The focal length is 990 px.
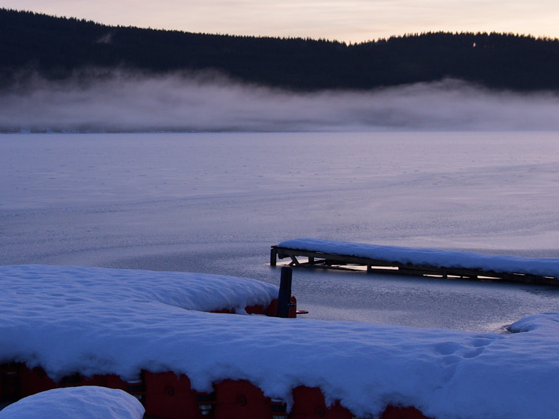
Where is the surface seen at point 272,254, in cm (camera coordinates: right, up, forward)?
(-22, -107, 2396)

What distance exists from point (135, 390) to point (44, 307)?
2.39 metres

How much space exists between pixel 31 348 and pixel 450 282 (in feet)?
40.5

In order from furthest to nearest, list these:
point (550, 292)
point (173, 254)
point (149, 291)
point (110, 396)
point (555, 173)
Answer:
point (555, 173), point (173, 254), point (550, 292), point (149, 291), point (110, 396)

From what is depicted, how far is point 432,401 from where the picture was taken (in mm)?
9311

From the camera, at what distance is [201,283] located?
15184 mm

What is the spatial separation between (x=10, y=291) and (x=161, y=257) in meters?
9.88

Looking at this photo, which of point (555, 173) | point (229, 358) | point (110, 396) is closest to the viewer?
point (110, 396)

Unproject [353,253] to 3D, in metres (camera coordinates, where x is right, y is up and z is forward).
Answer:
(1.66, -1.01, 23.61)

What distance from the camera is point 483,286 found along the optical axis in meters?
21.2

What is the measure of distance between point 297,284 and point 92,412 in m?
13.2

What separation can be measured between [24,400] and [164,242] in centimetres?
1829

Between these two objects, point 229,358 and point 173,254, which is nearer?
point 229,358

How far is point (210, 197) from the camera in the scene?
1664 inches

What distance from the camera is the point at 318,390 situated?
985 cm

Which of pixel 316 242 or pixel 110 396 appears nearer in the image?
pixel 110 396

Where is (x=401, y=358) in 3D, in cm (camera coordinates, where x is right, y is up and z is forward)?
(113, -141, 984)

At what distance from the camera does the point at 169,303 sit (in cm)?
1386

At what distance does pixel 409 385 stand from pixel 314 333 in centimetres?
160

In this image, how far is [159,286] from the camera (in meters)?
14.4

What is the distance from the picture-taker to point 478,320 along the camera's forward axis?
1672cm

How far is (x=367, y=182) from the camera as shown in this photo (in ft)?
187

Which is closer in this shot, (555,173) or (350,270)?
(350,270)
